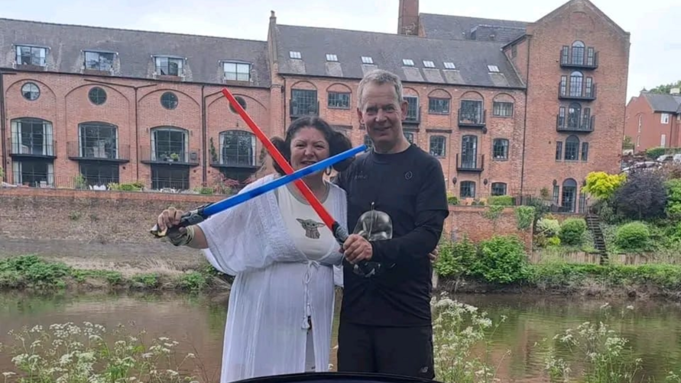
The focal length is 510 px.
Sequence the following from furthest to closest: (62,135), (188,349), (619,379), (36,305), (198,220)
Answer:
(62,135) > (36,305) > (188,349) > (619,379) > (198,220)

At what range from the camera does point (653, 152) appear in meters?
33.7

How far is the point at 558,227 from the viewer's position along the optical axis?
60.1 feet

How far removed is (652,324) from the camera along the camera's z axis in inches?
450

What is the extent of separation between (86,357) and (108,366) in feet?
1.27

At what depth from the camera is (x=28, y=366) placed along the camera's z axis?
2.91m

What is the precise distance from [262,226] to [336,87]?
2015 cm

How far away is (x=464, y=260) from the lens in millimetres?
14898

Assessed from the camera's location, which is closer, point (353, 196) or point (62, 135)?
point (353, 196)

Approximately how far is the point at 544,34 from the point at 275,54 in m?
12.0

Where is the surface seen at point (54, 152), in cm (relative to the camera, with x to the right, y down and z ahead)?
(-1118, -153, 2002)

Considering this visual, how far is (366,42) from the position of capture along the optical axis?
23.7 meters

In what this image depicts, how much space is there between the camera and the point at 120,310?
10.9 m

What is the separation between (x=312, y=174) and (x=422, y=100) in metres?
20.9

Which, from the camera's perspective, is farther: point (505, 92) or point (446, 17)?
point (446, 17)

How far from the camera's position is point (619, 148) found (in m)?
23.6

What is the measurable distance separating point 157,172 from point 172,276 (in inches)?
331

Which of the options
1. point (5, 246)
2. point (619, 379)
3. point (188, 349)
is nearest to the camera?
point (619, 379)

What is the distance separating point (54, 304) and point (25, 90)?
12.3 metres

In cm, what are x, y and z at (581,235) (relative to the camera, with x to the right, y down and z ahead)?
(863, 157, 1831)

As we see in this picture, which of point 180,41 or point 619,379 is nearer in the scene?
point 619,379

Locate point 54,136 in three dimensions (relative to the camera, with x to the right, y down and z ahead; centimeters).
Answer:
(-1123, -217, 2009)

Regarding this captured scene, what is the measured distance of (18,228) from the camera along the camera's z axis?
52.7ft
